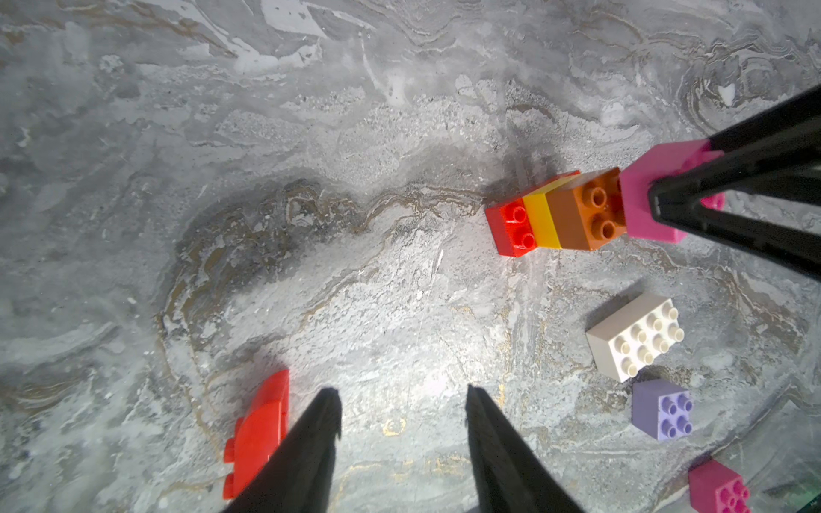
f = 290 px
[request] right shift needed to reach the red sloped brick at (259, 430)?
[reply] no
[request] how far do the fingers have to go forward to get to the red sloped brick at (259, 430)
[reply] Something like 1.8 cm.
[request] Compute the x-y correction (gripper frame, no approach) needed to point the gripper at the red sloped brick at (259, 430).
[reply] Shift 6.5 cm left and 4.1 cm down.
